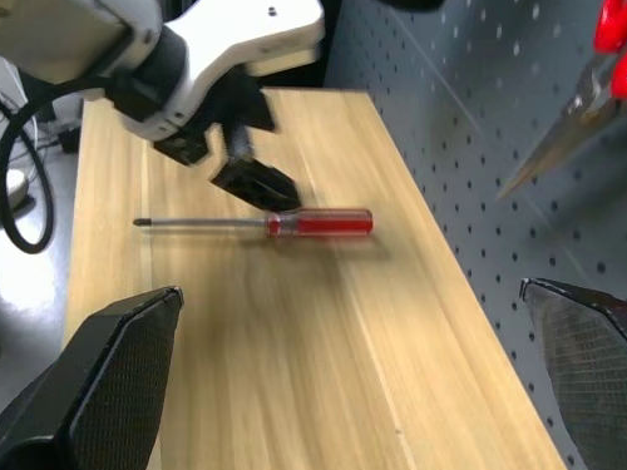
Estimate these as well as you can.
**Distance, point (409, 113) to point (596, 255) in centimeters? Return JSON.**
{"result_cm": 23.4}

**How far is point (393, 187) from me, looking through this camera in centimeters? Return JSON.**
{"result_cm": 44.0}

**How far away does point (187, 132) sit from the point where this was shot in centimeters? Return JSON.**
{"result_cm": 27.4}

